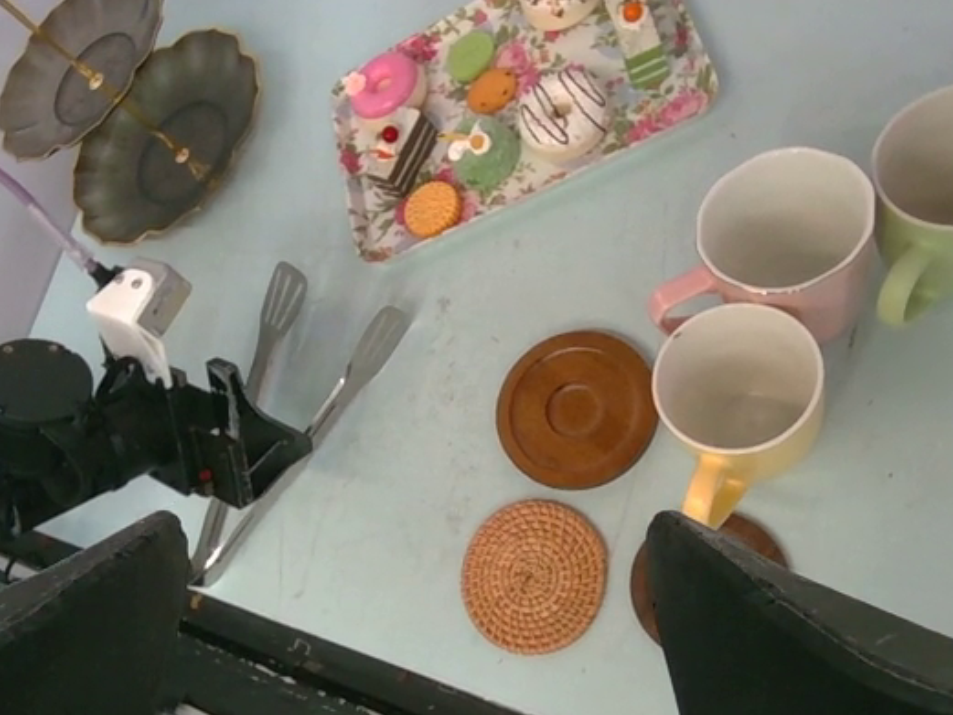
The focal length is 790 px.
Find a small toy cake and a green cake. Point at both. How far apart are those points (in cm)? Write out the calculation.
Small toy cake: at (562, 108), depth: about 57.8 cm
Green cake: at (487, 152), depth: about 59.8 cm
Difference in the image plane: about 5.9 cm
Depth difference = 59.8 - 57.8 = 2.0 cm
Total distance = sqrt(difference in the image plane^2 + depth difference^2) = sqrt(5.9^2 + 2.0^2) = 6.2 cm
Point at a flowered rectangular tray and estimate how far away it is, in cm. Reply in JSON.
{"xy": [653, 108], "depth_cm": 57.2}
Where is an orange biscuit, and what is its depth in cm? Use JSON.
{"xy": [434, 207], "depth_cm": 62.7}
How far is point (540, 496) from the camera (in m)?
0.529
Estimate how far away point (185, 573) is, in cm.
14.9
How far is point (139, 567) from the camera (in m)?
0.124
